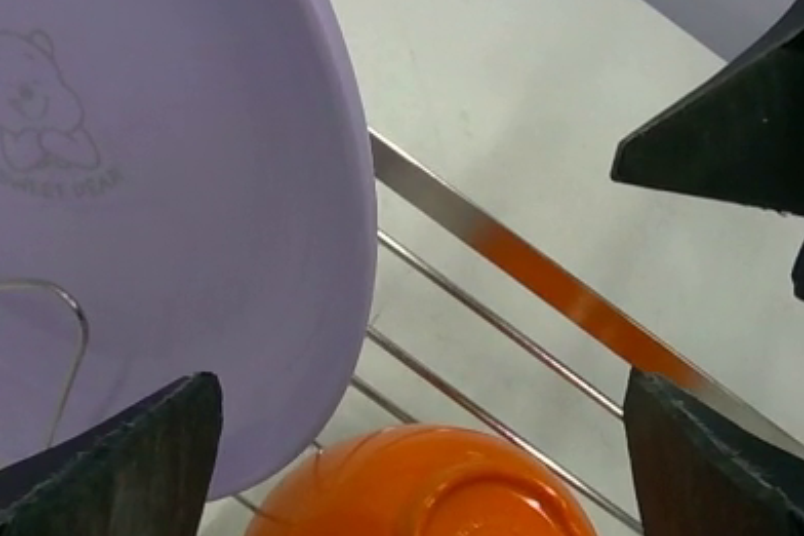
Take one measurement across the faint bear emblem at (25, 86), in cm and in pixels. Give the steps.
Physical size ~ 3.0 cm
Opposite edges: (5, 31), (54, 164)
Apparent size = sqrt((54 - 5)**2 + (164 - 31)**2) = 142 px
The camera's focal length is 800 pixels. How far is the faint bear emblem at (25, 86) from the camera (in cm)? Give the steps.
Distance from the camera = focal length * physical size / apparent size = 800 * 3.0 / 142 = 16.9 cm
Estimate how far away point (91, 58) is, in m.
0.166
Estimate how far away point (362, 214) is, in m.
0.138
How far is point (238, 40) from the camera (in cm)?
14.0
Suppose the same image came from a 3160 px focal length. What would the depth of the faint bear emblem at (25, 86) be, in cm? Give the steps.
Distance from the camera = focal length * physical size / apparent size = 3160 * 3.0 / 142 = 66.8 cm
